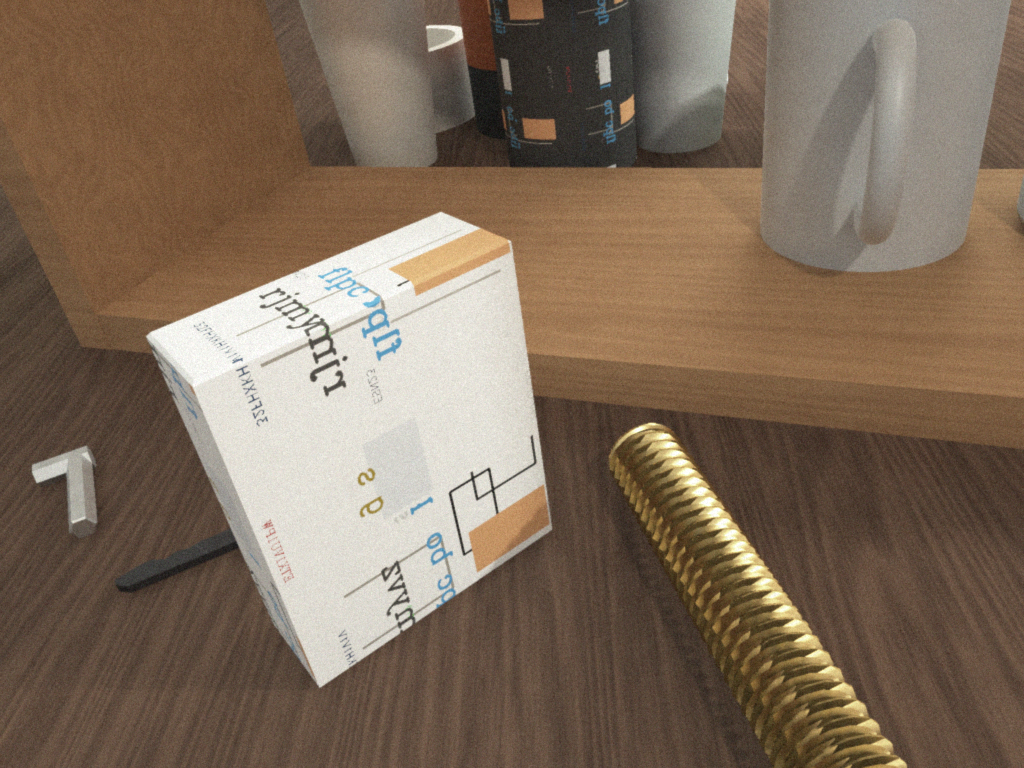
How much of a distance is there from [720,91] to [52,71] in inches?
11.92

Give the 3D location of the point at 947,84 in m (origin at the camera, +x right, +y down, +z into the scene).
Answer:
(0.127, -0.087, 0.240)

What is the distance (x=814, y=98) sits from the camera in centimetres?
25.4

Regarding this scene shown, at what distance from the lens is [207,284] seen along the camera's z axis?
336 millimetres

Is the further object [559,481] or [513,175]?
[513,175]

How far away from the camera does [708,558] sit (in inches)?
6.80

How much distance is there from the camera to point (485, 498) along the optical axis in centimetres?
19.6

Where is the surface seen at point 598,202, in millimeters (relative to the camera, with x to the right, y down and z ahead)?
(37, -77, 353)

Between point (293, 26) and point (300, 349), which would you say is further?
point (293, 26)

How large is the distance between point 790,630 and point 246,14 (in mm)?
366

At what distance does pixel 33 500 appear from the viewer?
0.258 metres

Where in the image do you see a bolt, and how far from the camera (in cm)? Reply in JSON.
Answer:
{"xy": [744, 612], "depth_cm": 16.0}

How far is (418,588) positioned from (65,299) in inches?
8.66

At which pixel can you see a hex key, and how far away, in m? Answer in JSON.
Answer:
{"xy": [77, 486], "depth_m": 0.250}

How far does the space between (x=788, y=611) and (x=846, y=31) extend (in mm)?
170

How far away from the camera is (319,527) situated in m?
0.168

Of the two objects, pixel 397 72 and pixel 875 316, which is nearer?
pixel 875 316

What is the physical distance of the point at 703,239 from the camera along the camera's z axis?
1.018 ft

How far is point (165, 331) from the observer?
0.156 metres
